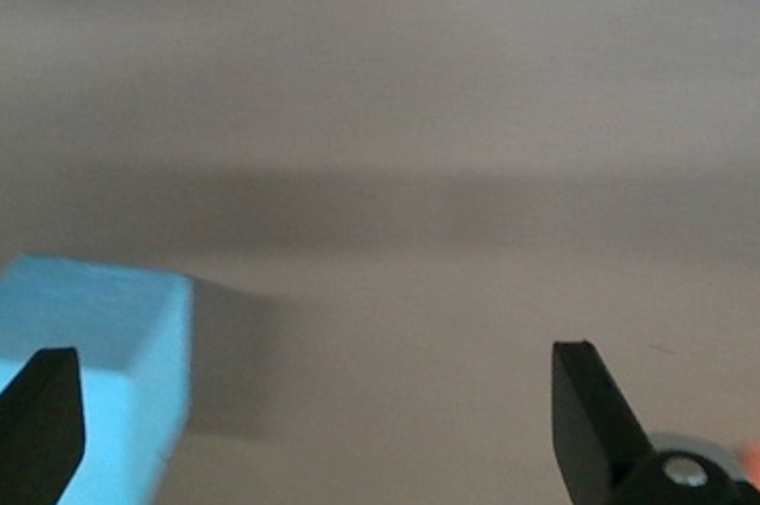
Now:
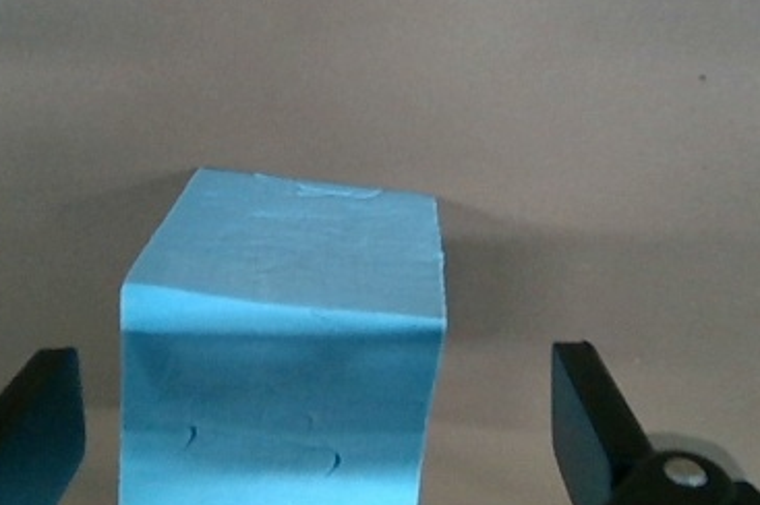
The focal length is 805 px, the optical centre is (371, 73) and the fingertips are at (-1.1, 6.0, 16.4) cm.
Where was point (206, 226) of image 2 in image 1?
[3, 305]
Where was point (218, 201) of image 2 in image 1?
[24, 283]
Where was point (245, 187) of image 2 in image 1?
[51, 270]
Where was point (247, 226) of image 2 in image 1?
[33, 303]
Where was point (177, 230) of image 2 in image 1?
out of view
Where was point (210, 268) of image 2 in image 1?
out of view
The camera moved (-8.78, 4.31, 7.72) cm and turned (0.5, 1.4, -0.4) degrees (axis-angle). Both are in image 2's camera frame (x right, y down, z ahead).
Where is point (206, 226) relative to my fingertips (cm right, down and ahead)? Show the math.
Same point in image 1: (3, 305)
Lens distortion: small
With the camera's turn undone = (3, 305) rotated by (-0.5, -1.4, 0.4) degrees = (-24, 313)
Parallax in x = -24 - 206 = -230 px
Pixels from centre = -24 - 371 = -395 px
Depth = (focal length * move right - pixels from centre * move ahead) / parallax = (805 * (-8.78) - (-395) * 7.72) / (-230) = (-7067.9 - (-3049.4)) / (-230) = -4018.5 / (-230) = 17.5 cm
Right of the camera = (x - centre x) * depth / focal length = (206 - 371) * 17.5 / 805 = -3.6 cm
Down from the camera = (y - centre y) * depth / focal length = (226 - 73) * 17.5 / 805 = 3.3 cm
Offset = (right, down, depth) - fingertips = (-3.6, 3.3, 17.5) - (-1.1, 6.0, 16.4) = (-2.5, -2.7, 1.1) cm
Between the fingers? no
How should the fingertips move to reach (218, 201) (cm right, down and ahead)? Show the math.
Same point in image 1: (24, 283)
Lens distortion: small
With the camera's turn undone = (24, 283) rotated by (-0.5, -1.4, 0.4) degrees = (-2, 290)
Parallax in x = -2 - 218 = -220 px
Pixels from centre = -2 - 371 = -373 px
Depth = (focal length * move right - pixels from centre * move ahead) / parallax = (805 * (-8.78) - (-373) * 7.72) / (-220) = (-7067.9 - (-2879.56)) / (-220) = -4188.34 / (-220) = 19.0 cm
Right of the camera = (x - centre x) * depth / focal length = (218 - 371) * 19.0 / 805 = -3.6 cm
Down from the camera = (y - centre y) * depth / focal length = (201 - 73) * 19.0 / 805 = 3.0 cm
Offset = (right, down, depth) - fingertips = (-3.6, 3.0, 19.0) - (-1.1, 6.0, 16.4) = (-2.5, -3.0, 2.6) cm
Between the fingers? no
